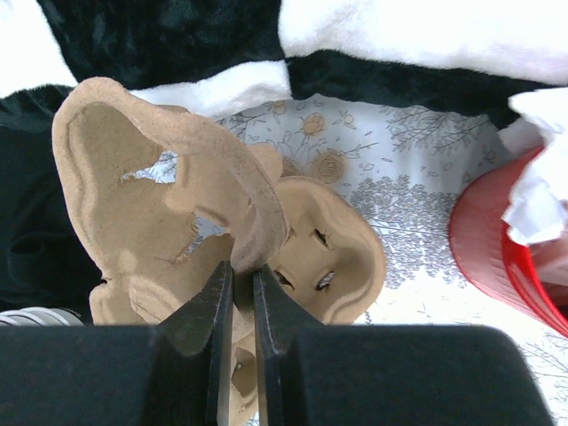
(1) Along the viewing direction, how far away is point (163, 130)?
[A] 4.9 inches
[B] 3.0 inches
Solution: A
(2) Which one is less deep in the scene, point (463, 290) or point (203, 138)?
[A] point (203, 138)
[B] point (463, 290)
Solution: A
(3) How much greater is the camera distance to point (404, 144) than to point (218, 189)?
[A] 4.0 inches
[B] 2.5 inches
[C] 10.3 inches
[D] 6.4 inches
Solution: D
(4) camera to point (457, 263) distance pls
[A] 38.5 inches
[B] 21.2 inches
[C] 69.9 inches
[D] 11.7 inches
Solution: D
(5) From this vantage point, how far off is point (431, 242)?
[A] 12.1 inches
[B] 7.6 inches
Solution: A
